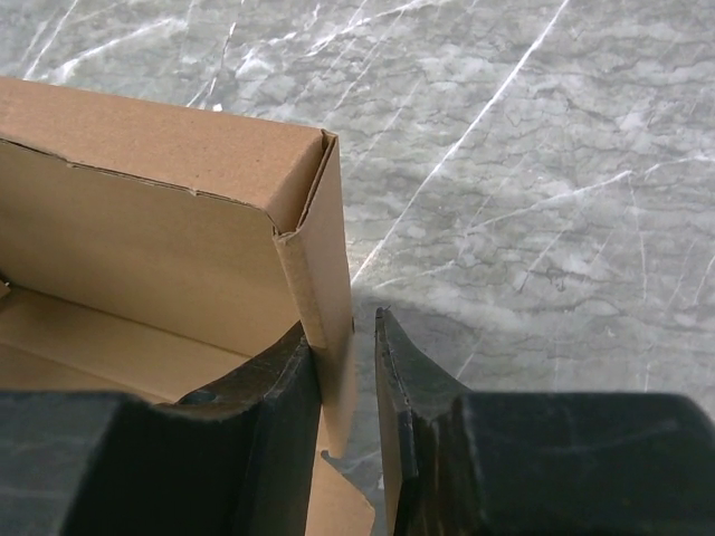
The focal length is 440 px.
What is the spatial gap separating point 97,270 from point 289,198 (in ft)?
0.448

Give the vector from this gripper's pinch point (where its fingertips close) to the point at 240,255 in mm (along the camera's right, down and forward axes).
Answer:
(-35, -22, -7)

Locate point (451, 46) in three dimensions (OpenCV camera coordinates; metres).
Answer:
(0.052, -0.131, 0.262)

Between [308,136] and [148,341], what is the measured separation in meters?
0.168

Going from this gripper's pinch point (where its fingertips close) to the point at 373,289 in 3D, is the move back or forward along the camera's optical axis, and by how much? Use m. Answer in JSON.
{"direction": "forward", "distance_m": 0.096}

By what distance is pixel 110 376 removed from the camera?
0.211 m

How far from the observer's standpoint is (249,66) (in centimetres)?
28.1

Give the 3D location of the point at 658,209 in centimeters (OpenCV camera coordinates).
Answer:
(15.4, -3.0, 22.9)

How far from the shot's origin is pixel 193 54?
0.290 m

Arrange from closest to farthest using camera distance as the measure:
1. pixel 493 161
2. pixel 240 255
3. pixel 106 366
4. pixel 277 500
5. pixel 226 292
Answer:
pixel 277 500
pixel 240 255
pixel 226 292
pixel 106 366
pixel 493 161

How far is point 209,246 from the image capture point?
0.468ft

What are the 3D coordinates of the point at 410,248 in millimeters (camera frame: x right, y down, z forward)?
(25, -10, 246)

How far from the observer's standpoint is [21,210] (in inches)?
6.36

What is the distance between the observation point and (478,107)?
25.3 cm

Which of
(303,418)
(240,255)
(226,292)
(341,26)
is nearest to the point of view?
(303,418)

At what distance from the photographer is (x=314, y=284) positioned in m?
0.108

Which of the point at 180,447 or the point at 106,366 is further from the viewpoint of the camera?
the point at 106,366

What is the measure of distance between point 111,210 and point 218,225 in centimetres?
4.2

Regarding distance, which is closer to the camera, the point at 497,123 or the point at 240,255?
the point at 240,255

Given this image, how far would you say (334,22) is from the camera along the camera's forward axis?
277 millimetres

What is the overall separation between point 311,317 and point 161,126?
6.2 centimetres

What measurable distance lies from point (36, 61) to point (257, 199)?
330 mm

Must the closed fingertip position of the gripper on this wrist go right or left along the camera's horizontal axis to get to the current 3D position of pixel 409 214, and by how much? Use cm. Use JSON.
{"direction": "right", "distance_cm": 3.0}

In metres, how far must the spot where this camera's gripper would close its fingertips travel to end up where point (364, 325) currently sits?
0.094

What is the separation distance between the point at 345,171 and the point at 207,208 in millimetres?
145

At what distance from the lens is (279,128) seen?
104 mm
